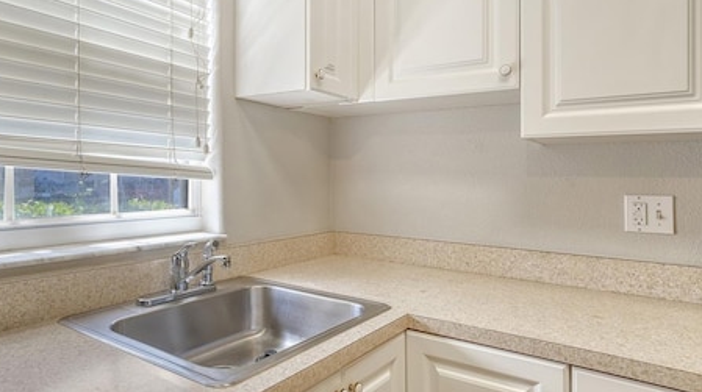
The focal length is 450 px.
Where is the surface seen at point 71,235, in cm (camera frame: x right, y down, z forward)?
(-80, 11, 121)

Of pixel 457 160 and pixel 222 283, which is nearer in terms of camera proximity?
pixel 222 283

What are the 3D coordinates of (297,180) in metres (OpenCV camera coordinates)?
(-0.24, -0.07, 1.93)

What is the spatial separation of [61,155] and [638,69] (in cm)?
151

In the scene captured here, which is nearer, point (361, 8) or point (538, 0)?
point (538, 0)

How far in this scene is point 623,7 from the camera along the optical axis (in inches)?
48.8

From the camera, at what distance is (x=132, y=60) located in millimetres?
1293

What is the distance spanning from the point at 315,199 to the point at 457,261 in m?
0.66

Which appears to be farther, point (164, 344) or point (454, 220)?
point (454, 220)

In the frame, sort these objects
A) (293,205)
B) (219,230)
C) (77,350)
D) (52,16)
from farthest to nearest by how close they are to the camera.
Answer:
(293,205) > (219,230) > (52,16) > (77,350)

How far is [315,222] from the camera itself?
2039mm

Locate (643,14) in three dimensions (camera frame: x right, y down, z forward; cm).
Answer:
(73, -46, 122)

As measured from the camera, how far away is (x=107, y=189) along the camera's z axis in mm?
1332

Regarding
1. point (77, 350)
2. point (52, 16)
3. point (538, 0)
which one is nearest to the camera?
point (77, 350)

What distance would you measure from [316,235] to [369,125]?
545 mm

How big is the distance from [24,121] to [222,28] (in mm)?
741

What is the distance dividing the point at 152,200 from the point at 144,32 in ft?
1.80

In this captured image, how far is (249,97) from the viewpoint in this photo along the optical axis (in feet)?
5.25

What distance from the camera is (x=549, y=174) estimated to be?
5.48 feet

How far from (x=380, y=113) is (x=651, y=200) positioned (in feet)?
3.25

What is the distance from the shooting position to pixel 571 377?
1.08 metres

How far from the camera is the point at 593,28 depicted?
127cm

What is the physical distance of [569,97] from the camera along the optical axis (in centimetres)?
130
